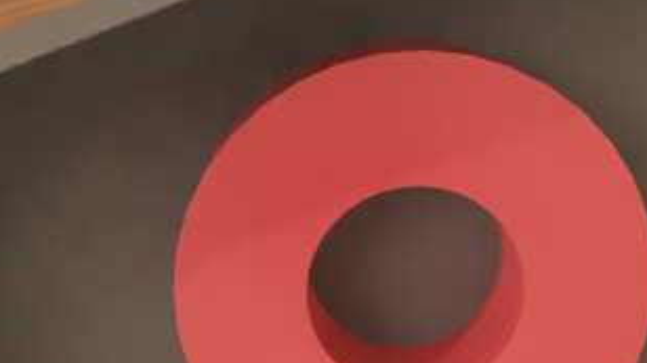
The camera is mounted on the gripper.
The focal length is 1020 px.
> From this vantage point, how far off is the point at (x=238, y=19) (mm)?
159 mm
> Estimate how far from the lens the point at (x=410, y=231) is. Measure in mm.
167 mm
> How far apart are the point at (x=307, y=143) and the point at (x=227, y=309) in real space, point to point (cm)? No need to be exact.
3 cm
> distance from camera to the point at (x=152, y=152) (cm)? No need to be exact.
16 cm
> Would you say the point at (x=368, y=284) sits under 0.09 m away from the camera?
No
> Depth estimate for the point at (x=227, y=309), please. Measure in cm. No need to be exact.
15 cm
